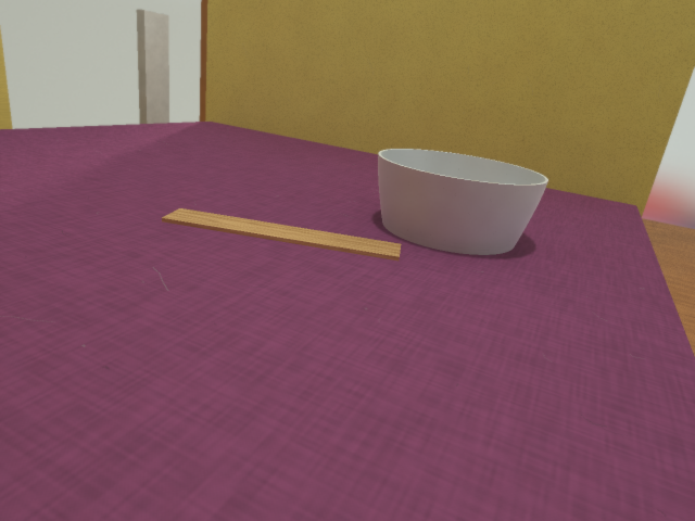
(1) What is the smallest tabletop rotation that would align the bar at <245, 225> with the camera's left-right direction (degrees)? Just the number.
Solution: 8
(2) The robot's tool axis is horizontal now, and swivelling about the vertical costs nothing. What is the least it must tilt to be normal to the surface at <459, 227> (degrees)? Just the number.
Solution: 14
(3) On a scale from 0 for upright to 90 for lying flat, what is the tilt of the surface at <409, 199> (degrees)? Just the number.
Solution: 12
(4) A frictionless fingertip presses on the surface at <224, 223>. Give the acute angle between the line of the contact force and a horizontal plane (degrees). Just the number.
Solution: 89
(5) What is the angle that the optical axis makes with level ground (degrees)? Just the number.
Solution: 21
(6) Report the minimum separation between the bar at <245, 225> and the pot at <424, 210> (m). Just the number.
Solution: 0.02
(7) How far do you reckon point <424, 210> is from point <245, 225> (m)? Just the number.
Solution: 0.15
